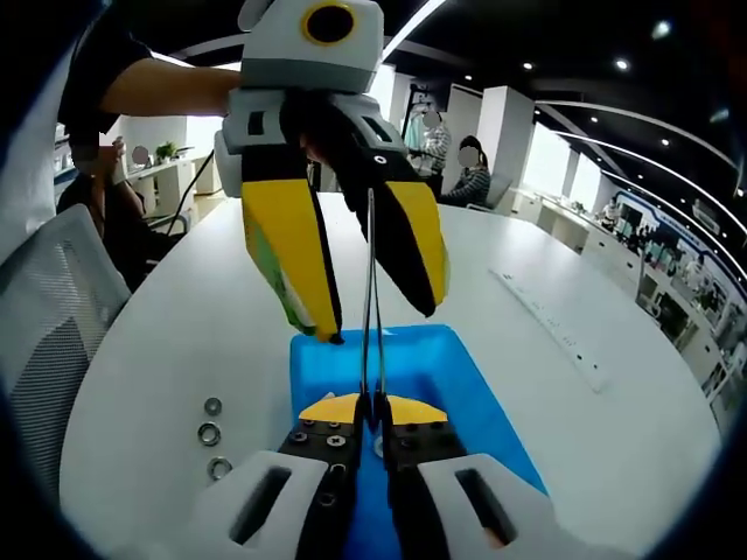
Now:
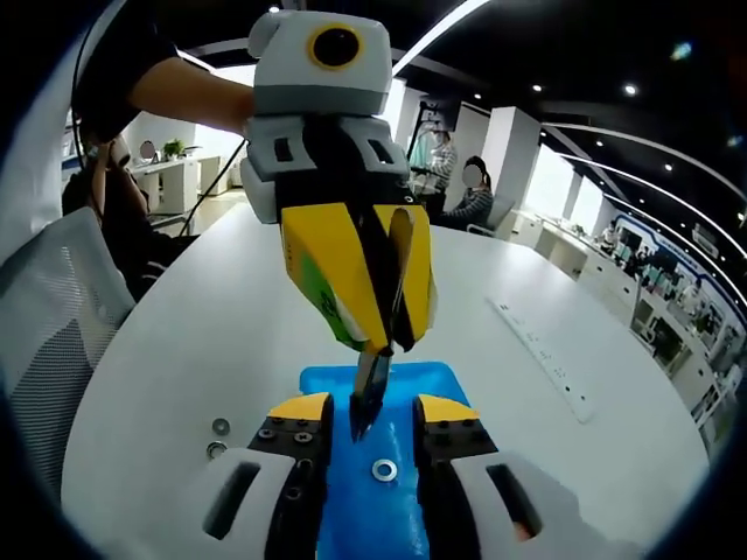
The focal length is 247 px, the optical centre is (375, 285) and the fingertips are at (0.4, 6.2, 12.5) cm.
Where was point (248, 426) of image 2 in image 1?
[242, 407]
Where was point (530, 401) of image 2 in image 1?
[542, 370]
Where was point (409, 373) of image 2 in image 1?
[412, 337]
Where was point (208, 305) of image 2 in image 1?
[201, 293]
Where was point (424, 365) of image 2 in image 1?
[428, 328]
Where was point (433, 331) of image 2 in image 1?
[448, 299]
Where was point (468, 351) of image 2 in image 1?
[474, 320]
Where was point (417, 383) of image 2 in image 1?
[419, 349]
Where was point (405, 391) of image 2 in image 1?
[407, 358]
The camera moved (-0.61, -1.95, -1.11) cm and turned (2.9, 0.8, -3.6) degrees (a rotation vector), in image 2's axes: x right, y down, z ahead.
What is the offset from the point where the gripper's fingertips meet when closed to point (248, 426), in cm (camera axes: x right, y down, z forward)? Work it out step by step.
In image 1: (242, 407)
Lens distortion: too large to triangulate
Depth by eye ~ 15.7 cm
Right of the camera ~ -10.3 cm
Down from the camera ~ 11.5 cm
From the fingertips = (right, down, depth) - fingertips = (-10.3, 11.5, 15.7) - (0.4, 6.2, 12.5) = (-10.7, 5.3, 3.2) cm
Between the fingers? no
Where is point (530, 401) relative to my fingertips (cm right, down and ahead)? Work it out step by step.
In image 1: (542, 370)
Lens distortion: too large to triangulate
Depth by eye ~ 22.9 cm
Right of the camera ~ 18.6 cm
Down from the camera ~ 14.0 cm
From the fingertips = (right, down, depth) - fingertips = (18.6, 14.0, 22.9) - (0.4, 6.2, 12.5) = (18.2, 7.8, 10.4) cm
Between the fingers? no
